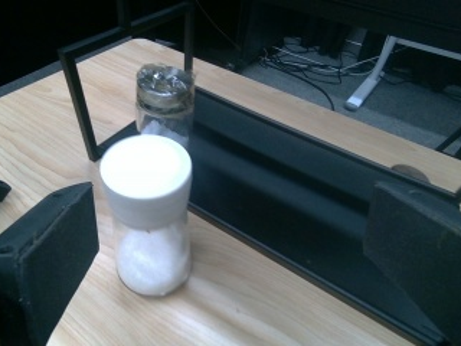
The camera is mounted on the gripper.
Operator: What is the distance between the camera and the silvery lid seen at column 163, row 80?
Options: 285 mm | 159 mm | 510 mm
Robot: 285 mm
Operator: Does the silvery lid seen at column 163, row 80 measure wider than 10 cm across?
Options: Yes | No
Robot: No
